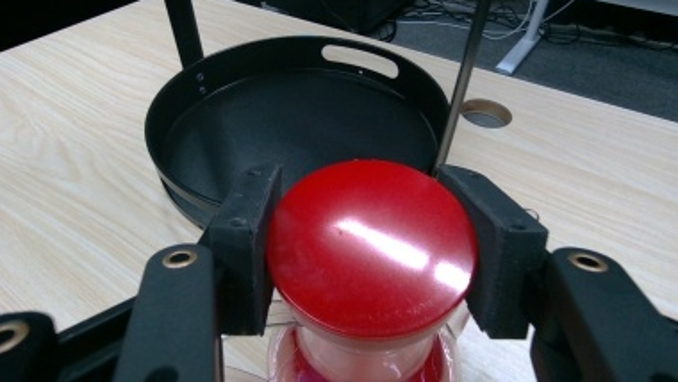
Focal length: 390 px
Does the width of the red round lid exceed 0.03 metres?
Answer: yes
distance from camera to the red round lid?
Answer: 0.079 metres
